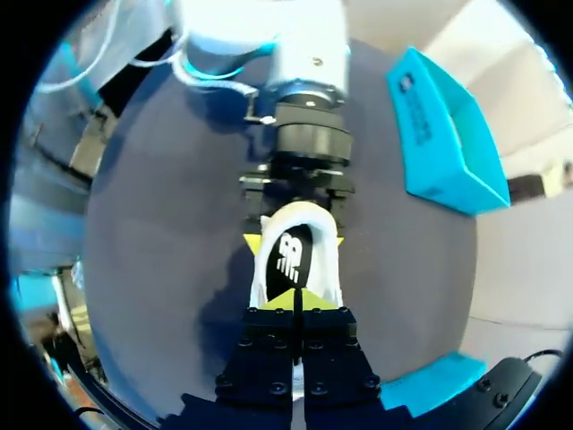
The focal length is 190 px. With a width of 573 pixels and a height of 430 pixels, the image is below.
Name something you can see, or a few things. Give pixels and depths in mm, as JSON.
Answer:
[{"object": "dark insole", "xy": [290, 254], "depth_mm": 225}]

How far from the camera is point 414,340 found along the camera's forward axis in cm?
28.5

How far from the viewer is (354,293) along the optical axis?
0.904ft

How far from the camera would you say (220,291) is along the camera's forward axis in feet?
0.786

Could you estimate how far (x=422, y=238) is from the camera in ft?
1.042

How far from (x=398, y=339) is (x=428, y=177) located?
30.8 cm

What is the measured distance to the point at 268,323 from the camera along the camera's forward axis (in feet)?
0.248

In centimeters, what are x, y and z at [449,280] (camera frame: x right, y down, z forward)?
(35.8, 14.3, 32.4)

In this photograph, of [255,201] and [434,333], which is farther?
[434,333]

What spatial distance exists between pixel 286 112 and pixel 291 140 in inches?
1.84

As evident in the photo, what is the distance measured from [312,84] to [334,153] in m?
0.091

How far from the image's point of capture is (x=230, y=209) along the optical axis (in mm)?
259

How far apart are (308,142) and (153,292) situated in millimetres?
303

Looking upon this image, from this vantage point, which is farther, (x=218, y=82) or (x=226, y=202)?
(x=226, y=202)

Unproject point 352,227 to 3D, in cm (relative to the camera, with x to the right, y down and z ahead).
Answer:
(8.5, 1.2, 29.0)

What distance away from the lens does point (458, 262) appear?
13.28 inches

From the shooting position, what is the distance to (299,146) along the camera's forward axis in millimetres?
129

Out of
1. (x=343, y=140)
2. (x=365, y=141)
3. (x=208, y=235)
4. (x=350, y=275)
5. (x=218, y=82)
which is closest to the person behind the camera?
(x=343, y=140)
